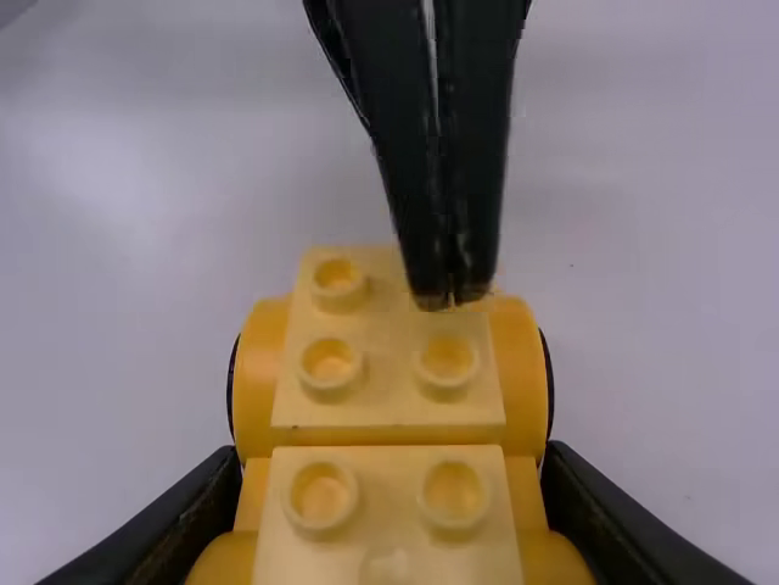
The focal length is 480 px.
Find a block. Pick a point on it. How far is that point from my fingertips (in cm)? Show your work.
Where the fingertips would meet: pixel (394, 473), depth ≈ 9.5 cm
Block: pixel (353, 514), depth ≈ 5.9 cm
Forward = object depth − fingertip depth = 5.9 − 9.5 = -3.6 cm
Right of the fingertips ≈ -0.5 cm
Down from the fingertips ≈ -0.8 cm
Total distance = √(forward² + right² + down²) = √((-3.6)² + (-0.5)² + (-0.8)²) = 3.7 cm
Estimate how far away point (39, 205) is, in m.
0.176
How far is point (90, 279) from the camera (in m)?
0.149
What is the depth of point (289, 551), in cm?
5.8
